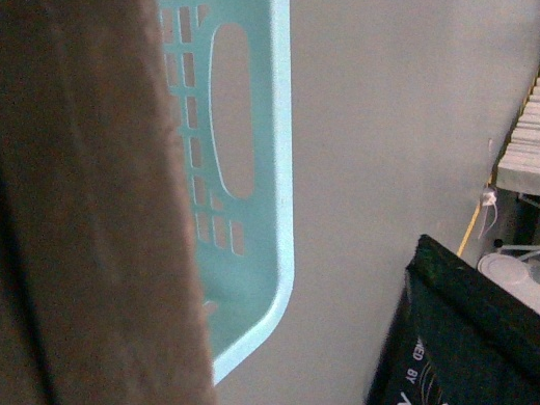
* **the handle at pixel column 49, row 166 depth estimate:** 3 inches
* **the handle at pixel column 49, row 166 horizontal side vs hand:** Left
